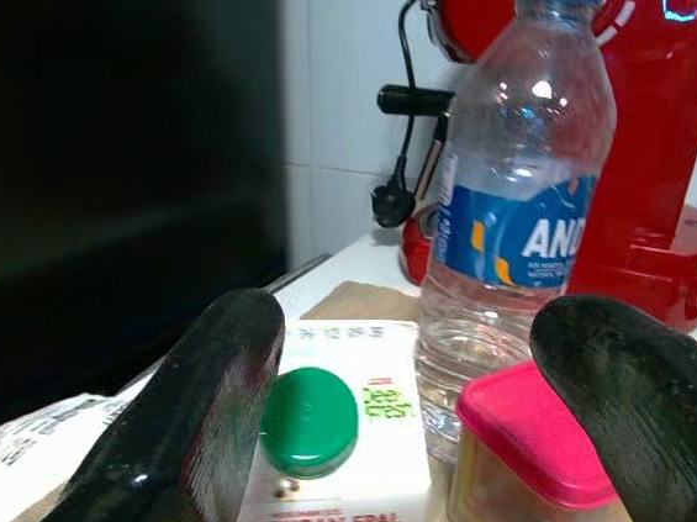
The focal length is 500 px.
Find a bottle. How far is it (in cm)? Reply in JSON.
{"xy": [517, 211], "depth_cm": 17.5}
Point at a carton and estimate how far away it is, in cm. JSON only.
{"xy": [310, 421], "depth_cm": 12.8}
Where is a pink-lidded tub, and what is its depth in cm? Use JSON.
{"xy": [519, 495], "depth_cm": 16.5}
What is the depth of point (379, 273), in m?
0.46
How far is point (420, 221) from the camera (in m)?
0.46
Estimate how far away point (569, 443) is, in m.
0.16
